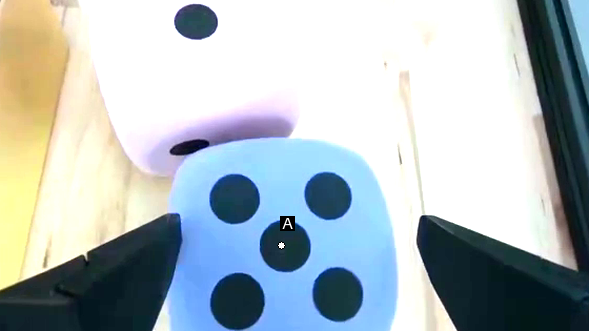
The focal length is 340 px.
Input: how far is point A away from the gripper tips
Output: 0.4 in away.
